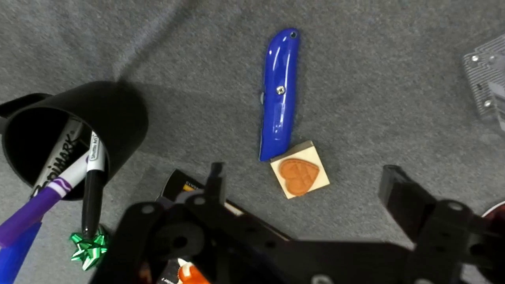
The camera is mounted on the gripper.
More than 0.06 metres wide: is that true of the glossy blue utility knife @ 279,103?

no

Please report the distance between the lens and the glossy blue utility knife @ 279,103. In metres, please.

0.296 metres

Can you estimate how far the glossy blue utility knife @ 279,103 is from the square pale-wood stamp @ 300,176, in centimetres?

8.7 centimetres

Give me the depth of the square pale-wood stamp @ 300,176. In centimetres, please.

32.4 centimetres

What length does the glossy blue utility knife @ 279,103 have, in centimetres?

13.4 centimetres

